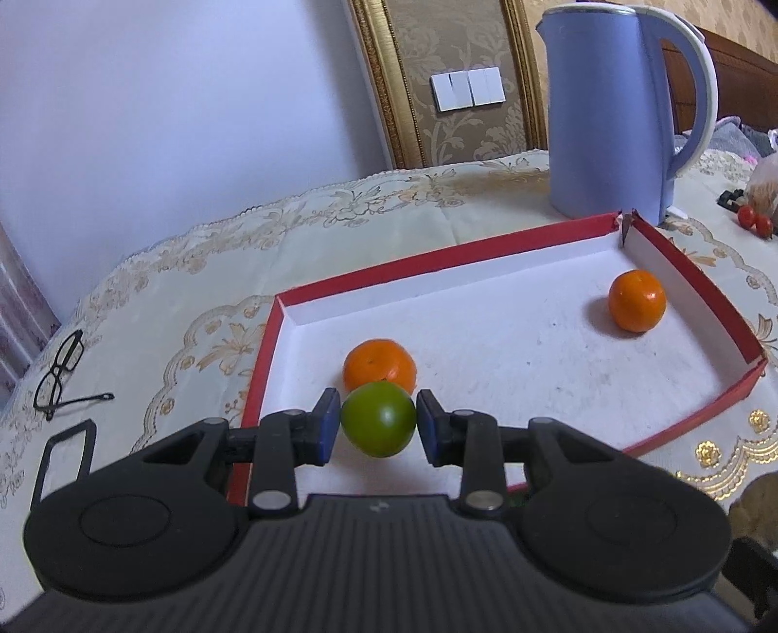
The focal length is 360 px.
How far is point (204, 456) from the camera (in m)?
0.07
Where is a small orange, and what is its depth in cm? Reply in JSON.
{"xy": [636, 295], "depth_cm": 19.0}
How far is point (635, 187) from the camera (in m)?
0.27
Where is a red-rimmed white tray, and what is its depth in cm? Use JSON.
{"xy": [503, 324], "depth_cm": 24.5}
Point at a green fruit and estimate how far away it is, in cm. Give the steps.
Pixel: (377, 414)
Opposite edges: (349, 440), (409, 397)
Size in the image = sqrt((409 - 349)^2 + (440 - 397)^2) = 74 px
Real size ≈ 2.9 cm
Depth = focal length * real size / size in the image = 360 * 2.9 / 74 = 14.1 cm
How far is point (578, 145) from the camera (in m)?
0.29
